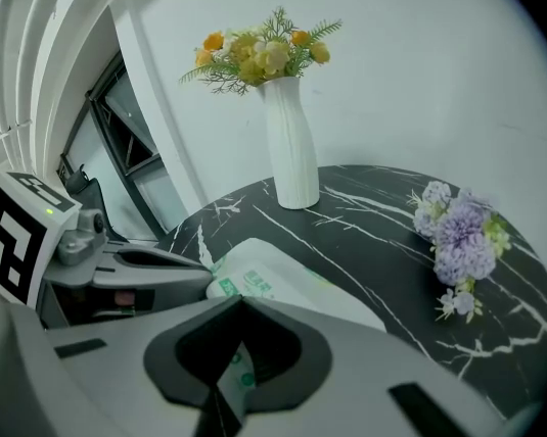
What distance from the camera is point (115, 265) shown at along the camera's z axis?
0.247 feet

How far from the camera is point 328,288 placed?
0.405 ft

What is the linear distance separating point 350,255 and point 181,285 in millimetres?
201

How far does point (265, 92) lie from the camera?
21.8cm

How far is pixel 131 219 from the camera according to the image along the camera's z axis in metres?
1.439

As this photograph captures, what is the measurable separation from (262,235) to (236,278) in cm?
13.7

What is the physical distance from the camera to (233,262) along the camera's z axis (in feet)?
0.529

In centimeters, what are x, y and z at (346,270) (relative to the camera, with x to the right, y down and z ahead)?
(9.2, 6.3, 18.3)

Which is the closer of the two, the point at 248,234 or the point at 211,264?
the point at 211,264

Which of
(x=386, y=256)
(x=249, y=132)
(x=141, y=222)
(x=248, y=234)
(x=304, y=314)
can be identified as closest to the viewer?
(x=304, y=314)

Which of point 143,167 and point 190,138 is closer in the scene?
point 190,138

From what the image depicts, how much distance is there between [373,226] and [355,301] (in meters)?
0.166

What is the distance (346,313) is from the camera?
4.64 inches

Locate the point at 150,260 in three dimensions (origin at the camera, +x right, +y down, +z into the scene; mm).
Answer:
(-118, 42, 119)

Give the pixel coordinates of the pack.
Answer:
[283, 280]

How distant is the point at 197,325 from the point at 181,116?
698mm

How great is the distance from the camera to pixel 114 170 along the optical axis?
1035mm

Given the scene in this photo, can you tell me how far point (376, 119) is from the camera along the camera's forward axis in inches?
15.67
